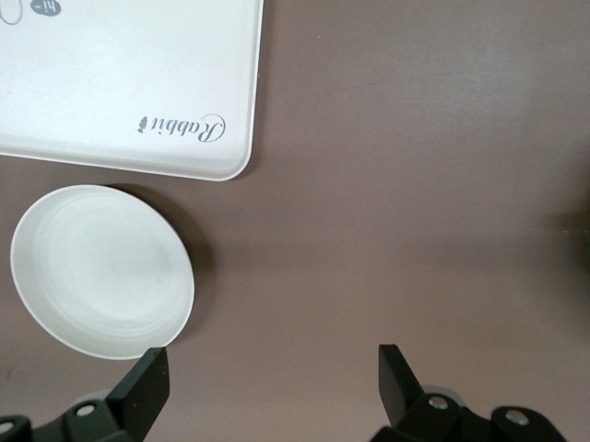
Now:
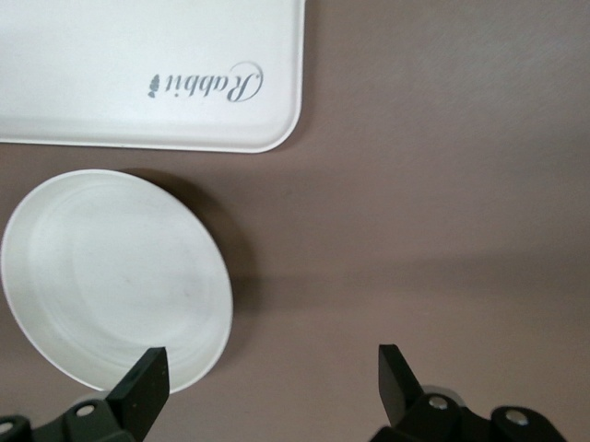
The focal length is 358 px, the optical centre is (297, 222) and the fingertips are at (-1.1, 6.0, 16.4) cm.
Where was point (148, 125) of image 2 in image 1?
[136, 153]
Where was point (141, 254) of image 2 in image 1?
[125, 249]
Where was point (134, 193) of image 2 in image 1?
[121, 203]
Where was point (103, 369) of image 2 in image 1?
[88, 337]
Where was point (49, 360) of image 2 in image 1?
[44, 328]
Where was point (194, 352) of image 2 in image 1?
[164, 325]
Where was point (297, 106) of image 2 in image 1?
[249, 149]
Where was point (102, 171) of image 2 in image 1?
[98, 186]
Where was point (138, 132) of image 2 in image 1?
[128, 157]
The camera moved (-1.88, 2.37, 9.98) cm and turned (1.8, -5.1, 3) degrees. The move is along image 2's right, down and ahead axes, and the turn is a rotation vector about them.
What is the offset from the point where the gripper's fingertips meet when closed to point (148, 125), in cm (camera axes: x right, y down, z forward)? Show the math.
Same point in image 1: (136, 153)
Lens distortion: small
With the camera's turn undone = (136, 153) rotated by (-1.8, 5.1, -3) degrees = (171, 174)
Shift in y = 174 − 125 = 49 px
Pixels from centre = 174 − 222 = -48 px
Depth = (focal length × move down − pixels from centre × move ahead) ÷ shift = (358 × 2.37 − (-48) × 9.98) ÷ 49 = (848.46 − (-479.04)) ÷ 49 = 1327.5 ÷ 49 = 27.1 cm
Right of the camera = (x − centre x) × depth ÷ focal length = (148 − 297) × 27.1 ÷ 358 = -11.3 cm
Down from the camera = (y − centre y) × depth ÷ focal length = (125 − 222) × 27.1 ÷ 358 = -7.3 cm
From the fingertips = (right, down, depth) − fingertips = (-11.3, -7.3, 27.1) − (-1.1, 6.0, 16.4) = (-10.2, -13.3, 10.7) cm
Between the fingers? no
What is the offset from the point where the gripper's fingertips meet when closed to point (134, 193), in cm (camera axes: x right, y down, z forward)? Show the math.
Same point in image 1: (121, 203)
Lens distortion: small
With the camera's turn undone = (121, 203) rotated by (-1.8, 5.1, -3) degrees = (159, 223)
Shift in y = 223 − 193 = 30 px
Pixels from centre = 223 − 222 = 1 px
Depth = (focal length × move down − pixels from centre × move ahead) ÷ shift = (358 × 2.37 − 1 × 9.98) ÷ 30 = (848.46 − 9.98) ÷ 30 = 838.48 ÷ 30 = 27.9 cm
Right of the camera = (x − centre x) × depth ÷ focal length = (134 − 297) × 27.9 ÷ 358 = -12.7 cm
Down from the camera = (y − centre y) × depth ÷ focal length = (193 − 222) × 27.9 ÷ 358 = -2.3 cm
From the fingertips = (right, down, depth) − fingertips = (-12.7, -2.3, 27.9) − (-1.1, 6.0, 16.4) = (-11.6, -8.3, 11.5) cm
Between the fingers? no
